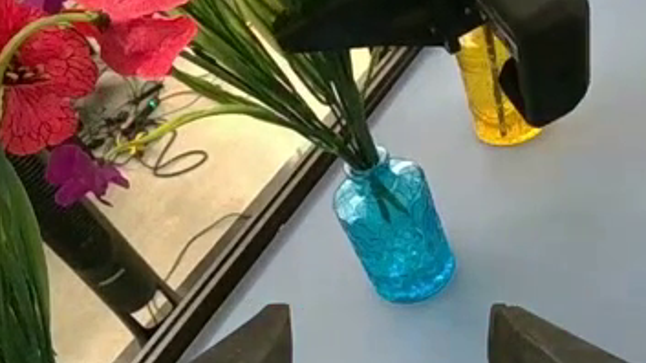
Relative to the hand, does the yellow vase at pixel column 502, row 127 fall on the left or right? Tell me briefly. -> It's right for the yellow vase at pixel column 502, row 127.
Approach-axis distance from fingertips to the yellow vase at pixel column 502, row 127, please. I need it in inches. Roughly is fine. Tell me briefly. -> 15 inches in the pointing direction.
